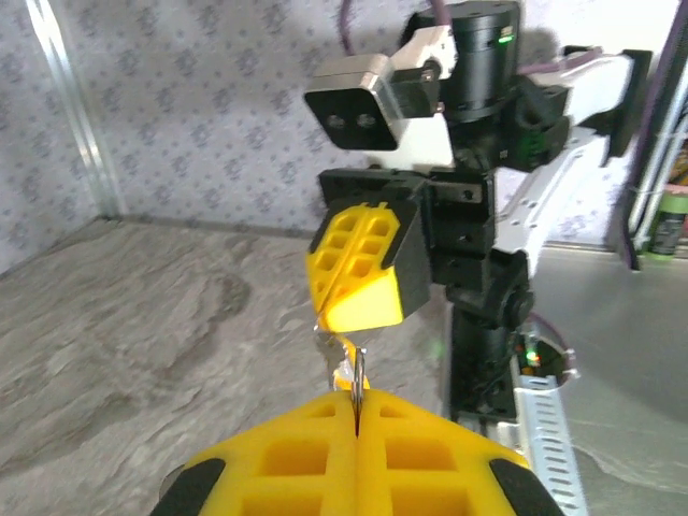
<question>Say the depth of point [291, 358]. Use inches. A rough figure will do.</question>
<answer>~21 inches</answer>
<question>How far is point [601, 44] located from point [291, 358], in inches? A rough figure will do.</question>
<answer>~24 inches</answer>
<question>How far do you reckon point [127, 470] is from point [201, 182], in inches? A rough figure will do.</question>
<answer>~23 inches</answer>
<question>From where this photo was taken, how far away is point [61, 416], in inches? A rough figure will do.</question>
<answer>~18 inches</answer>
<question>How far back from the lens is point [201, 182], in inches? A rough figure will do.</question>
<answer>~34 inches</answer>
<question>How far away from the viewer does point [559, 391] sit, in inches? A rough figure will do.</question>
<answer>~19 inches</answer>
